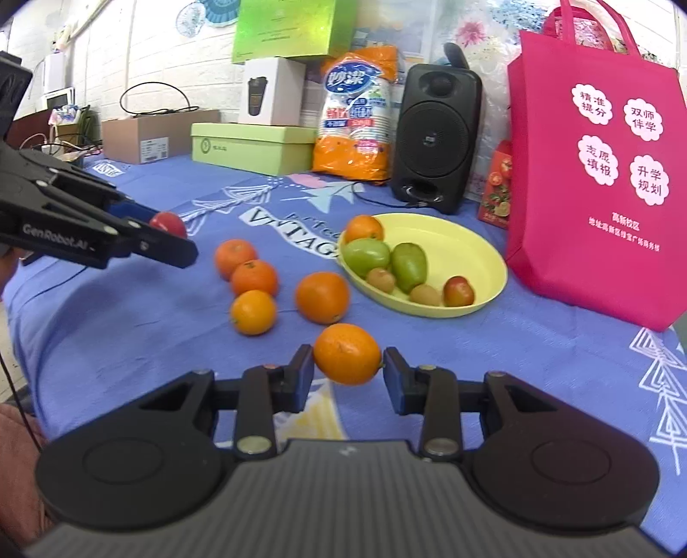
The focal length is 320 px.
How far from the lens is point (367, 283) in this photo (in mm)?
283

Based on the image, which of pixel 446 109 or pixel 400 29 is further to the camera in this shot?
pixel 400 29

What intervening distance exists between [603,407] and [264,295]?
11.26 inches

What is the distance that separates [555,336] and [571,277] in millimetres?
79

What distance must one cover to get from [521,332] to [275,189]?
0.421 metres

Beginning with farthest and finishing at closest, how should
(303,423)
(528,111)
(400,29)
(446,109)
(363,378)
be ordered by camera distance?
(400,29), (446,109), (528,111), (303,423), (363,378)

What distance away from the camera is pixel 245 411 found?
0.068m

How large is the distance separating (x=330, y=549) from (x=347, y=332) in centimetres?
10.2

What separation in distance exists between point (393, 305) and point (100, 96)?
175.2 cm

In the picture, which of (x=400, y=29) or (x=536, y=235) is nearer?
(x=536, y=235)

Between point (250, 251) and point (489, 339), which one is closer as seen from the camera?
point (489, 339)

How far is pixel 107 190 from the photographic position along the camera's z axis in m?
0.168

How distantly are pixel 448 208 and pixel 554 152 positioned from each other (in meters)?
0.193

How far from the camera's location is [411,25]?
1.505 feet

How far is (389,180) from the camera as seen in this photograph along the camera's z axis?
565 millimetres

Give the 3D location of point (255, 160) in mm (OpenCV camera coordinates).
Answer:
(-171, -216, 559)

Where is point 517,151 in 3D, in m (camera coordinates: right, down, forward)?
(0.226, -0.164, 0.357)

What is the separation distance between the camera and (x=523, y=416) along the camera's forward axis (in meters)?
0.061

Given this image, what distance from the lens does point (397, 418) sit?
0.174 meters

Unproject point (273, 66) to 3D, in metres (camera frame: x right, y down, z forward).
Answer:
(-0.144, -0.411, 0.520)

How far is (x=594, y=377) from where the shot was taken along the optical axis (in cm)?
20.5

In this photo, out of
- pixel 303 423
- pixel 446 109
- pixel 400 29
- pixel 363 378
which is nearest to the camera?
pixel 363 378

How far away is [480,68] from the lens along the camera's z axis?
0.445 m
